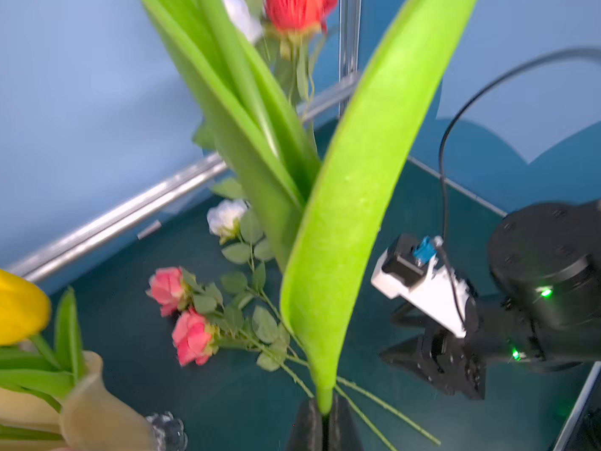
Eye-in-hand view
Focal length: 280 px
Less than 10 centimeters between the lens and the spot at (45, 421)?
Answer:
no
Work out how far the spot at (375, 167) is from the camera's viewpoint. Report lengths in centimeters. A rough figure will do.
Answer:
6 centimeters
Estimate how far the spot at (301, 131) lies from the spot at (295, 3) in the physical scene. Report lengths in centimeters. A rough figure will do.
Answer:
26 centimeters
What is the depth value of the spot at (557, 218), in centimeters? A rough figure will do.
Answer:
16 centimeters
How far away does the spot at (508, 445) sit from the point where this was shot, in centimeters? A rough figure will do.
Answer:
33 centimeters
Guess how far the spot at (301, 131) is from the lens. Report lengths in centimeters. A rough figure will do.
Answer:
7 centimeters
